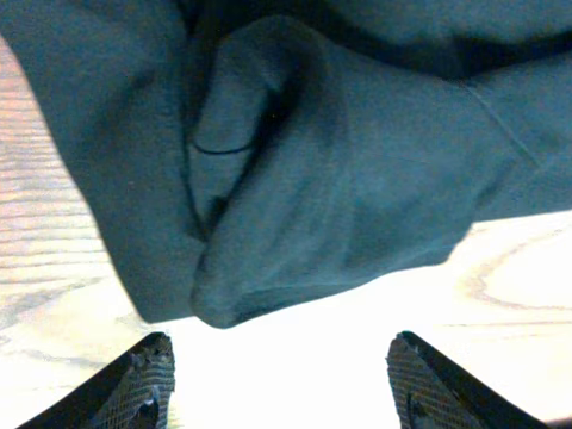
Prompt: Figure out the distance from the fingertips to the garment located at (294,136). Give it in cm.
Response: 8.6

